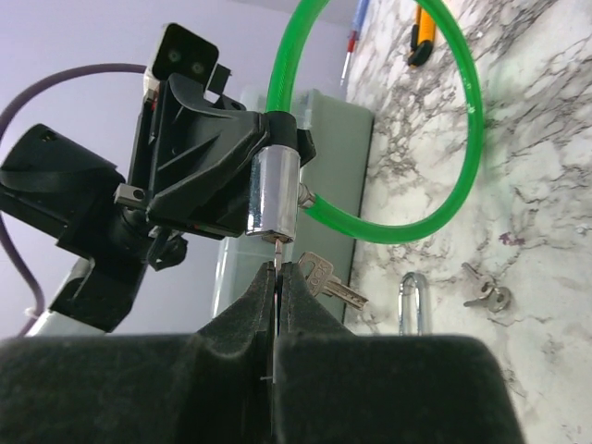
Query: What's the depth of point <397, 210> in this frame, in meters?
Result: About 0.458 m.
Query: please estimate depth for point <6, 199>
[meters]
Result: About 0.255 m.
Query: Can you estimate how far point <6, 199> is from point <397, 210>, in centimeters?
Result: About 38.9 cm.
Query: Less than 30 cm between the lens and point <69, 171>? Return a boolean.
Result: True
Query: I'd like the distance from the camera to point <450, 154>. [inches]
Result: About 13.9 in.
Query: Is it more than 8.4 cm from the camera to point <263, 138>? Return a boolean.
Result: True
